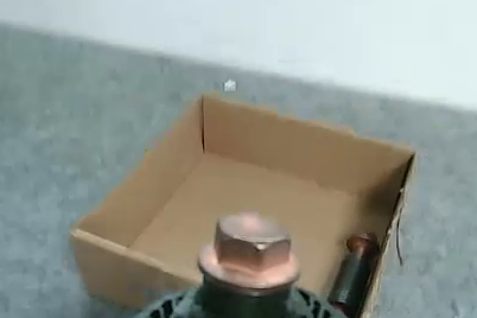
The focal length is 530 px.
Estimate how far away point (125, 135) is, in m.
0.423
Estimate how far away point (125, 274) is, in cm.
27.6
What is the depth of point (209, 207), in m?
0.361
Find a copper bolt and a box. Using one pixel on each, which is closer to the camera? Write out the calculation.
Copper bolt: pixel (249, 255), depth: about 9.9 cm
Box: pixel (230, 157), depth: about 39.6 cm
Comparison: 9.9 < 39.6
Answer: copper bolt
